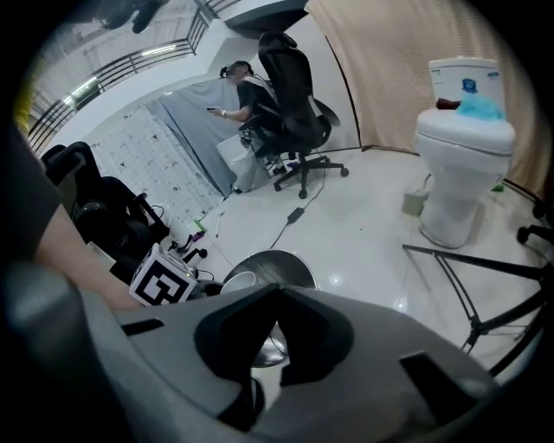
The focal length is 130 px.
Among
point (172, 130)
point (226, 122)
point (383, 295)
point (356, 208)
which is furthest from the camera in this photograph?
point (226, 122)

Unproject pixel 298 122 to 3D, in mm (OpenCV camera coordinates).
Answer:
(121, -572, 667)

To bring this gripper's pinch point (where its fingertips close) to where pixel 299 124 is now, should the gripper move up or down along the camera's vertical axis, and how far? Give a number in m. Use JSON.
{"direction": "up", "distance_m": 0.616}

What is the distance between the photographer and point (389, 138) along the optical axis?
844 millimetres

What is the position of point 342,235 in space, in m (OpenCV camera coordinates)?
(0.294, 0.075, 0.560)

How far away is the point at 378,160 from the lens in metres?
0.880

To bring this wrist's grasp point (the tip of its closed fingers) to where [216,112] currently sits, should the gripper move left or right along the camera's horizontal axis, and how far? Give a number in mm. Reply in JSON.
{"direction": "left", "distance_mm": 476}

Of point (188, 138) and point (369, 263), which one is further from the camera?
point (188, 138)

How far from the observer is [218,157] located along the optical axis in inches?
62.03

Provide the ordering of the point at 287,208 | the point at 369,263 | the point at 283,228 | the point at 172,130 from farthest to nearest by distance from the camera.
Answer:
the point at 172,130 > the point at 287,208 > the point at 283,228 > the point at 369,263

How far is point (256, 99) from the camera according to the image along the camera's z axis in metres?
0.687

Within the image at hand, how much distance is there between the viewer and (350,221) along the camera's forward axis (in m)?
0.597

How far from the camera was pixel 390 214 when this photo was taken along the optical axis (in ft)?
1.675

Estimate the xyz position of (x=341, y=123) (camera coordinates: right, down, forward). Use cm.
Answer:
(69.3, -104.8, 115.9)

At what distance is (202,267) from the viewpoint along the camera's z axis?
2.718ft

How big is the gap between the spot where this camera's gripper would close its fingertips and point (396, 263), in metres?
0.508

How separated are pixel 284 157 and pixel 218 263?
63.88 inches

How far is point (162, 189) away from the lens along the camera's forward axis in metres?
1.249

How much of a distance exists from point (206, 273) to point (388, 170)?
1429 mm

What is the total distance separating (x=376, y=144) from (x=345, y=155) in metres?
0.330

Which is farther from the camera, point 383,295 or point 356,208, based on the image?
point 356,208

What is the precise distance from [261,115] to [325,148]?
1064 millimetres

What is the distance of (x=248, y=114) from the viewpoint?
2.458ft

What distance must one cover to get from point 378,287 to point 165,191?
2002mm

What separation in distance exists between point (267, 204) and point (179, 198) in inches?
46.29

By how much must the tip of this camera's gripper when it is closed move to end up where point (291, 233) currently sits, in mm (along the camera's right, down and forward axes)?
(82, 23, 615)
